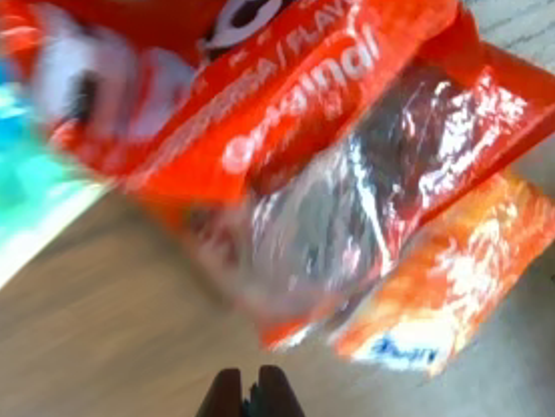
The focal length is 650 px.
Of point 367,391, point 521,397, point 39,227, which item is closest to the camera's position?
point 39,227

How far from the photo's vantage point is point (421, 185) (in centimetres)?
14.3

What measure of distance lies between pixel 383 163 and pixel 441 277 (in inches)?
2.19

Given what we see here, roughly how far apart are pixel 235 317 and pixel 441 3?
0.121 m

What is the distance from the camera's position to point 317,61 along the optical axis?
0.102 metres

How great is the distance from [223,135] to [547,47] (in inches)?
5.38

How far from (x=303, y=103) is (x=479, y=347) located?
19.7 centimetres

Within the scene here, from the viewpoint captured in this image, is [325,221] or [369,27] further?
[325,221]

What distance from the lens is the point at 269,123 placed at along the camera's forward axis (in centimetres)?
10.5

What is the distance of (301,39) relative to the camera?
0.101 m

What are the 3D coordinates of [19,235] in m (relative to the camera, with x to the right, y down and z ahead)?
(-0.052, 0.005, 0.128)

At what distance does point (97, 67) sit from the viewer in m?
0.107

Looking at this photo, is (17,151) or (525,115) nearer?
(17,151)

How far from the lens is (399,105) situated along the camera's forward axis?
0.450 feet

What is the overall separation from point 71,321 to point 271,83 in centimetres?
11.0

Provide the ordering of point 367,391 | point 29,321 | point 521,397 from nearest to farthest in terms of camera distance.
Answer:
1. point 29,321
2. point 367,391
3. point 521,397

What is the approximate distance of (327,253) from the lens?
14.1cm

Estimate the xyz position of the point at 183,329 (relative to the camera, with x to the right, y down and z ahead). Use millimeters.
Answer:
(-29, 36, 199)

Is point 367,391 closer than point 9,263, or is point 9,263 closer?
point 9,263

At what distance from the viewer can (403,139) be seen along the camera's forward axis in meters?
0.139

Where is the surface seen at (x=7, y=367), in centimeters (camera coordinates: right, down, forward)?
(-7.5, 4.4, 18.0)

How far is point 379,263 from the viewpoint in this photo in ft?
0.482
